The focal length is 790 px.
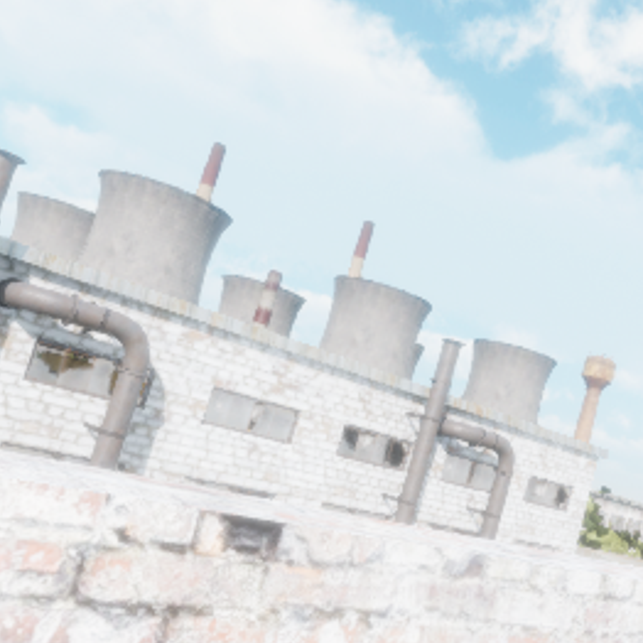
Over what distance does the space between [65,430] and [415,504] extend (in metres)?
10.5

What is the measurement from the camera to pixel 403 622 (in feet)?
5.09

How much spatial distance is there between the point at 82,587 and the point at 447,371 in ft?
80.8

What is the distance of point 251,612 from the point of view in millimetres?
1378

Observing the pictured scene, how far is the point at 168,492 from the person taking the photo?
1442 mm

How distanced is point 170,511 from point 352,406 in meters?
23.9

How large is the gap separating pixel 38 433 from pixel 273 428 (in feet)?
79.8

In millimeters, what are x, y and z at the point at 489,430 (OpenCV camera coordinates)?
(6315, 4163, 28173)

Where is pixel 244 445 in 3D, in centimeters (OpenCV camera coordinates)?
(-196, 367, 2319)

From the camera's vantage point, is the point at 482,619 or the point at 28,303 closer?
the point at 482,619

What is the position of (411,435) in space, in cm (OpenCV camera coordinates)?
(317, 398, 2627)

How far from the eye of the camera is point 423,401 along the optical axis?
2648cm

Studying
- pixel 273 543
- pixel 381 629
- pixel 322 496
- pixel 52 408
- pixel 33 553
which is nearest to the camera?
pixel 33 553

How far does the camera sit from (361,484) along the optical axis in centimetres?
2533

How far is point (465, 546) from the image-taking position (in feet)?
5.75

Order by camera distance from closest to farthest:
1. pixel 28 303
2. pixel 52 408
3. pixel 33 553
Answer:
pixel 33 553 → pixel 28 303 → pixel 52 408

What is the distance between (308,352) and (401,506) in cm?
587

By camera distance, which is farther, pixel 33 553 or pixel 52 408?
pixel 52 408

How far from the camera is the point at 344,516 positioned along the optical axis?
1.75m

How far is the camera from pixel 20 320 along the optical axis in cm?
2021

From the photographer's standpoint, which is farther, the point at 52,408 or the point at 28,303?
the point at 52,408

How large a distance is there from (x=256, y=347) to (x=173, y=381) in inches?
99.0

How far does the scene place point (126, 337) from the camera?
20185 mm
